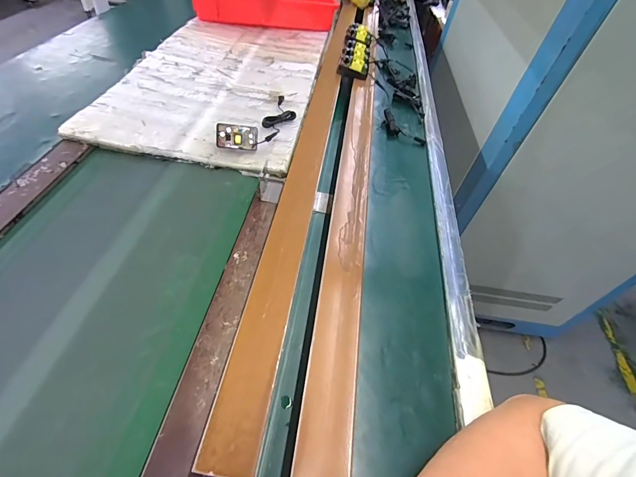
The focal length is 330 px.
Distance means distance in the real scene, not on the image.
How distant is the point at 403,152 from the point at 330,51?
42.7 centimetres

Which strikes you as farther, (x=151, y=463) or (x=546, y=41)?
(x=546, y=41)

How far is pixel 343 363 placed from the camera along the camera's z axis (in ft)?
1.130

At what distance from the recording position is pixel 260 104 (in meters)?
0.733

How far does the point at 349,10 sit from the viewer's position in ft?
3.896

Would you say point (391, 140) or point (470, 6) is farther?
point (470, 6)

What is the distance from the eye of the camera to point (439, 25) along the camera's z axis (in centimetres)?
137.2

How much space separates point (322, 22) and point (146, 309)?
3.484ft

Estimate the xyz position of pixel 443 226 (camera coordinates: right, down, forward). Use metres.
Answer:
(0.205, -0.020, 0.546)

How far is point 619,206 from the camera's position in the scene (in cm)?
85.7

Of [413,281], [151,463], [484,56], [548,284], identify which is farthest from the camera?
[548,284]

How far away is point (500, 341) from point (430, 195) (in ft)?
3.354

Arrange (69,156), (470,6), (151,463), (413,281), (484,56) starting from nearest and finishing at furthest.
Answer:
(151,463) → (413,281) → (69,156) → (484,56) → (470,6)

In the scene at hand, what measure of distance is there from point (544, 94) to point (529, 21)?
202mm

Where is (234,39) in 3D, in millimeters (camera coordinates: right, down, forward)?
(-239, -568, 952)

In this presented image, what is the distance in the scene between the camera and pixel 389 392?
37.2 cm

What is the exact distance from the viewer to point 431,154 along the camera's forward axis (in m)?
0.690

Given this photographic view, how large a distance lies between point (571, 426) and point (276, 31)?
1.184 meters

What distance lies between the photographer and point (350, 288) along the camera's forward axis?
0.396 metres

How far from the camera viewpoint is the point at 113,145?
58.2 cm

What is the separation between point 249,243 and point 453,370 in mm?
315

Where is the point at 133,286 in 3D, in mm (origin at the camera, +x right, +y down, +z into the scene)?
(-231, 60, 418)
